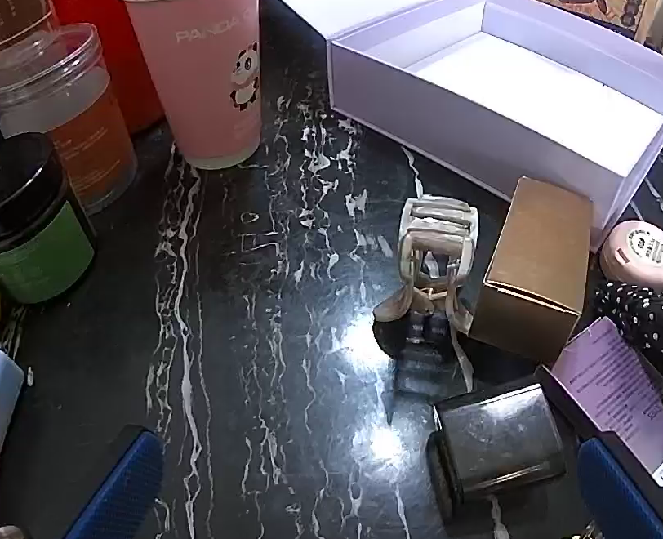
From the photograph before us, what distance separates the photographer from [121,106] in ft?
1.129

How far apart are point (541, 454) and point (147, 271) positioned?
230mm

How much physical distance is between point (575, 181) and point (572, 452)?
149 mm

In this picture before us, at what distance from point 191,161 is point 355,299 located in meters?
0.160

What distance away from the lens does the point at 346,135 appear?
35.4 cm

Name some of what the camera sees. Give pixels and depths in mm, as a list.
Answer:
- empty lavender box (510, 93): 384 mm

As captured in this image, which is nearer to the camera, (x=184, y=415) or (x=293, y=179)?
(x=184, y=415)

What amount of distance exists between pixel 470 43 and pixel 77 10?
0.355 m

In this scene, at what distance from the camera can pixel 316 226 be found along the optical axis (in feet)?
0.973

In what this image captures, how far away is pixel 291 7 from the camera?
337 millimetres

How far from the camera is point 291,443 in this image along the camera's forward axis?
214 mm

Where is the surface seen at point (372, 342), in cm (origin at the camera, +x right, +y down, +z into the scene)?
(2.0, 3.6, 24.5)

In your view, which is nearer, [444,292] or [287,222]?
[444,292]

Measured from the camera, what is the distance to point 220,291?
0.269m

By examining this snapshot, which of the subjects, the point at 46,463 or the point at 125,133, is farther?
the point at 125,133

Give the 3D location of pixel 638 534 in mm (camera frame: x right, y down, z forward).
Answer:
(56, 49, 70)

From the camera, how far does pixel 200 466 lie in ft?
0.680

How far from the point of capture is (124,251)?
293mm
